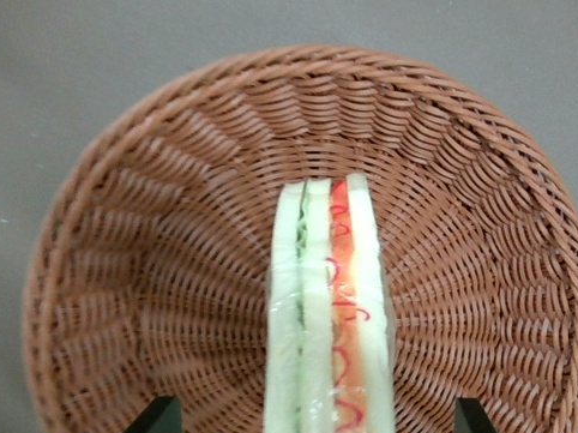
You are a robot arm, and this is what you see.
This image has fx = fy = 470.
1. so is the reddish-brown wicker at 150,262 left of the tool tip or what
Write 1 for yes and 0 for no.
1
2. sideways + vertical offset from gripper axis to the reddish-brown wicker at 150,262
left 0.106 m, then up 0.031 m
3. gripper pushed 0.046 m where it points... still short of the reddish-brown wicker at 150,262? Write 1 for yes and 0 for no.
1
